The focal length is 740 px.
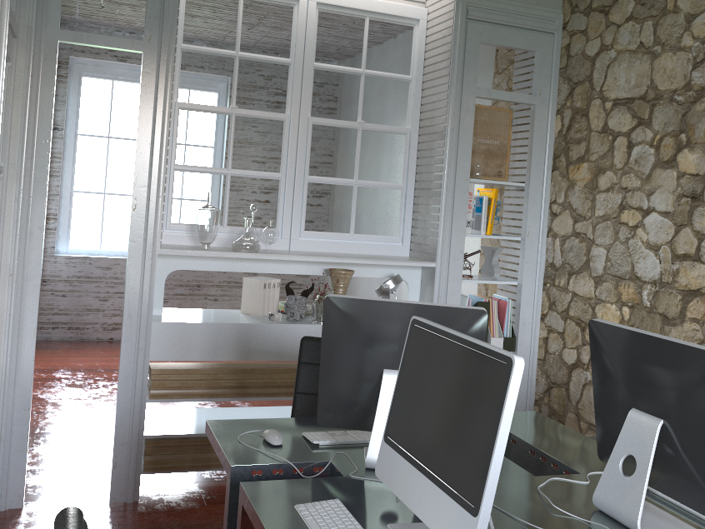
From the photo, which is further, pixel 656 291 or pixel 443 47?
pixel 443 47

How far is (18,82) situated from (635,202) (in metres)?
2.90

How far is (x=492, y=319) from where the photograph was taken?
4.27 metres

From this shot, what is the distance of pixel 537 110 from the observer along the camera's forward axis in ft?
13.7

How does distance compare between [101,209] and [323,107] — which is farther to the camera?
[101,209]

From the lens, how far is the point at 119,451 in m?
3.55

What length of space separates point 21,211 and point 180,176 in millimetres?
859

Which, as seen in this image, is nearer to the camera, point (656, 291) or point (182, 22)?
point (656, 291)

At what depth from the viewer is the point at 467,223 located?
4.19m

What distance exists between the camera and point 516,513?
196 cm

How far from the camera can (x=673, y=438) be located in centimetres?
189

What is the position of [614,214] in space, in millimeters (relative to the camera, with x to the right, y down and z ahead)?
(1323, -255, 3753)

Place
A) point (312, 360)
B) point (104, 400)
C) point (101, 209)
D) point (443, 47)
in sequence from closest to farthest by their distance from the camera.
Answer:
point (312, 360) < point (443, 47) < point (104, 400) < point (101, 209)

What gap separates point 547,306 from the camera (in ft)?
13.9

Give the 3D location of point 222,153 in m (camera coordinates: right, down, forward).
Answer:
(-0.70, -0.60, 3.92)

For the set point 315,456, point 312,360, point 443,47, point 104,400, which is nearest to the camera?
point 315,456

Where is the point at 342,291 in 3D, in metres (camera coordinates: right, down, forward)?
(-0.05, 0.14, 3.93)

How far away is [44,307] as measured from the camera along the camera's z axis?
22.6 feet

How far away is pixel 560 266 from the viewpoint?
164 inches

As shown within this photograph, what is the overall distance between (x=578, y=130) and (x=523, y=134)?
1.61 feet

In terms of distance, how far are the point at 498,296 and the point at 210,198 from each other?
1.80 meters

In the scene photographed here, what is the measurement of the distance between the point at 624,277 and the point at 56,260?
5203 mm

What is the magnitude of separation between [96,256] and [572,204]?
15.6ft
